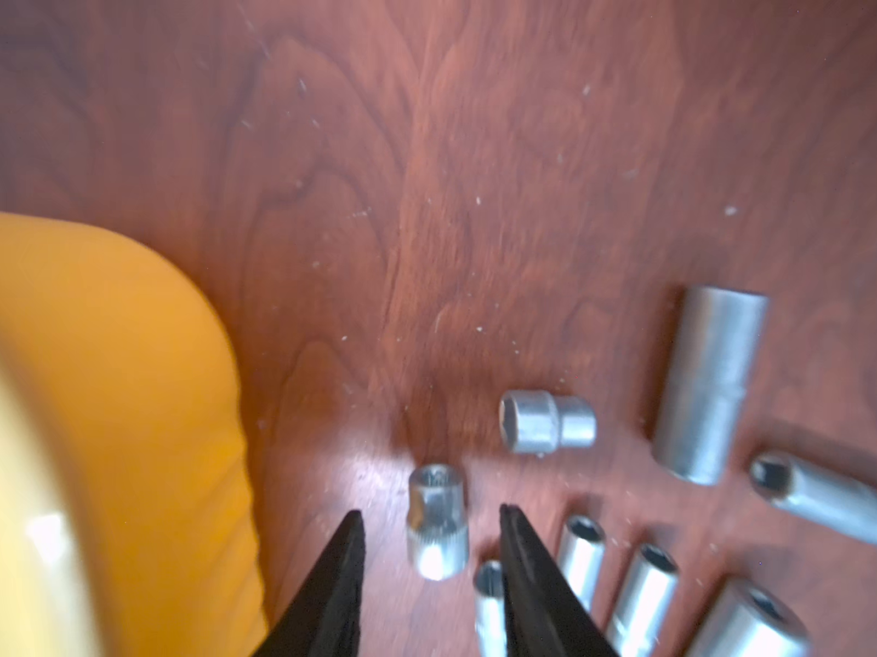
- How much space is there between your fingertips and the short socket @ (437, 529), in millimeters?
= 5
